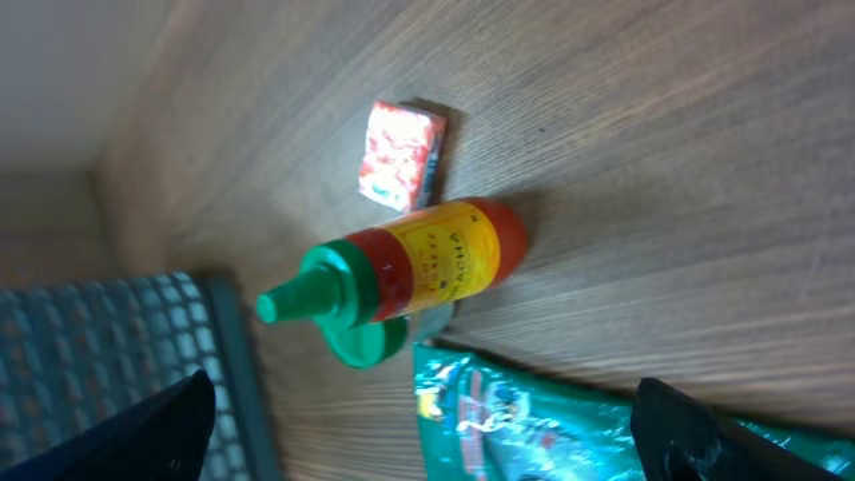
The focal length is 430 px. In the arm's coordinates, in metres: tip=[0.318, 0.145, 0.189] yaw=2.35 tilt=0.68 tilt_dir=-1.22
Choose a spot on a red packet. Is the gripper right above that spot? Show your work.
Red packet: pixel (405, 128)
Going straight down, the gripper lands at: (629, 255)
Error right in the picture: about -0.150 m
Error up in the picture: about 0.078 m
Picture right, in the arm's axes = (cos(yaw), sin(yaw)) = (cos(2.35), sin(2.35)) = (-0.703, 0.711)
Picture up, in the arm's axes = (-sin(yaw), cos(yaw)) = (-0.711, -0.703)
Move = error right * picture right + error up * picture up = -0.150 * (-0.703, 0.711) + 0.078 * (-0.711, -0.703) = (0.050, -0.161) m
Goal = tip + move = (0.318, 0.145) + (0.050, -0.161) = (0.368, -0.016) m
Length of the move = sqrt(0.050^2 + (-0.161)^2) = 0.169 m
Lined up (within 0.02 m)? 0.169 >= 0.02, so no
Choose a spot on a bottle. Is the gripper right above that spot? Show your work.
Bottle: pixel (422, 261)
Going straight down, the gripper lands at: (629, 255)
Error right in the picture: about -0.069 m
Error up in the picture: about 0.007 m
Picture right, in the arm's axes = (cos(yaw), sin(yaw)) = (cos(2.35), sin(2.35)) = (-0.703, 0.711)
Picture up, in the arm's axes = (-sin(yaw), cos(yaw)) = (-0.711, -0.703)
Move = error right * picture right + error up * picture up = -0.069 * (-0.703, 0.711) + 0.007 * (-0.711, -0.703) = (0.044, -0.054) m
Goal = tip + move = (0.318, 0.145) + (0.044, -0.054) = (0.362, 0.091) m
Length of the move = sqrt(0.044^2 + (-0.054)^2) = 0.070 m
Lined up (within 0.02 m)? 0.070 >= 0.02, so no
